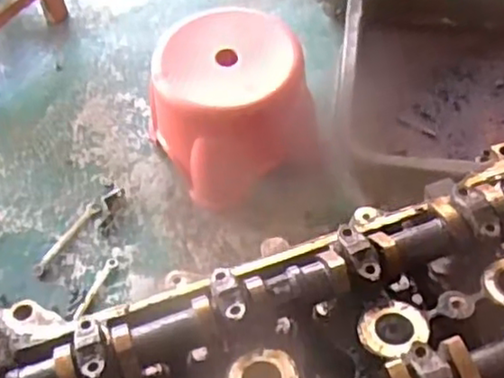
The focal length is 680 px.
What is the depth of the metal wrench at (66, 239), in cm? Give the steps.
Edges: (98, 204), (34, 274)
True size across the line of sight ≈ 14.7 cm
Size in the image = √((98 - 34)² + (274 - 204)²) = 95 px
Depth = focal length · true size / size in the image = 680 · 14.7 / 95 = 105.2 cm
